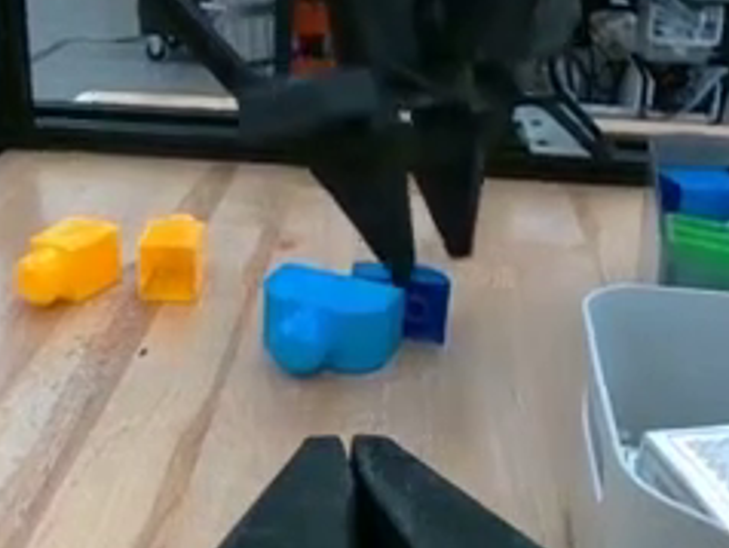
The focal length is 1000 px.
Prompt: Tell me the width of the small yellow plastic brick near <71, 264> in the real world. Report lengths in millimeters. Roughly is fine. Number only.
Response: 56

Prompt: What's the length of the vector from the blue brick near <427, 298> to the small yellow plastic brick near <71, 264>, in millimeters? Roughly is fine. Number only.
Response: 183

